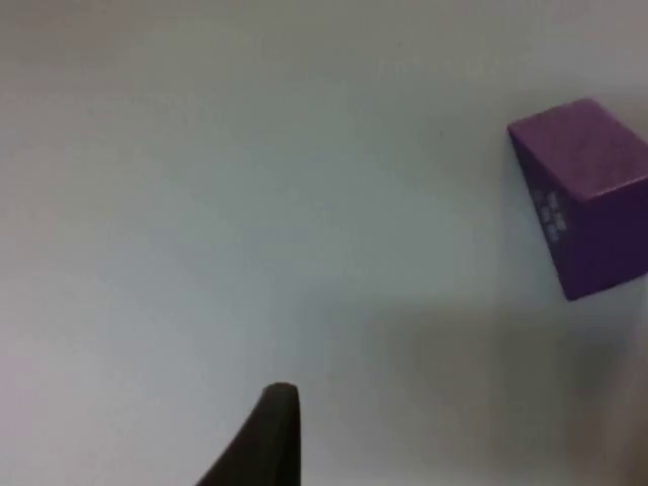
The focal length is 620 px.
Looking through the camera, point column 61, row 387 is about 184 mm away.
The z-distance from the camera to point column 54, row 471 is 184 mm.
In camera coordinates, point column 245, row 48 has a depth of 189 mm.
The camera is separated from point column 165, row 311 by 186 mm.
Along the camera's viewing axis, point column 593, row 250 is 173 mm out.
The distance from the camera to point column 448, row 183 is 193 mm.
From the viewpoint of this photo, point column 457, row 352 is 192 mm away.
